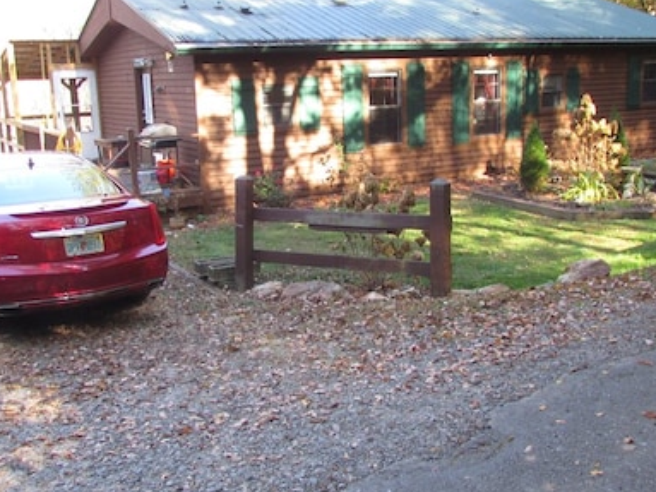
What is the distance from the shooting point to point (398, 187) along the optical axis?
1630cm

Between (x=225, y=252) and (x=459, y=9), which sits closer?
(x=225, y=252)

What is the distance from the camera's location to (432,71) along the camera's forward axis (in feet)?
54.3

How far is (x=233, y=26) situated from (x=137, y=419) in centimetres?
1095

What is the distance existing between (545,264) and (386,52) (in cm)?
781

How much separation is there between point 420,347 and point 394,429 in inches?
58.0

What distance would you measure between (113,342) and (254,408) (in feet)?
6.85

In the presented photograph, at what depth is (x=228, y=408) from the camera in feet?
16.0

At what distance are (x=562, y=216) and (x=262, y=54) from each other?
619cm

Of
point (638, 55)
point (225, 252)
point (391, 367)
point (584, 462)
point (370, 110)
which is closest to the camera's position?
point (584, 462)

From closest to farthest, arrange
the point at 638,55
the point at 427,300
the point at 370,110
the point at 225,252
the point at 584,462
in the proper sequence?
the point at 584,462 → the point at 427,300 → the point at 225,252 → the point at 370,110 → the point at 638,55

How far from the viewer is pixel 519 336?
228 inches

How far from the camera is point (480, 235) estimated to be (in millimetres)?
11110

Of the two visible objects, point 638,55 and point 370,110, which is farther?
point 638,55

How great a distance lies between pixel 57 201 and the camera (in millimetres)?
6664

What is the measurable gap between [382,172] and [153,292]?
892cm

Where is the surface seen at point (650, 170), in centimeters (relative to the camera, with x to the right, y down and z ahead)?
(670, -157, 1586)

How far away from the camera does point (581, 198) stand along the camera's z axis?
12747mm

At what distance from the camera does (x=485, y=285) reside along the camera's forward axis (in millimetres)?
8167

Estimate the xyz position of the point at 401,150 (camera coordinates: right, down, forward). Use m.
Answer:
(1.58, -2.05, 16.41)

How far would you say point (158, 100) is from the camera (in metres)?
15.5

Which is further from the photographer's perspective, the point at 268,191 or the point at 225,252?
the point at 268,191

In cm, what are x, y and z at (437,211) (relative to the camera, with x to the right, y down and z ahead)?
(99, -31, 690)
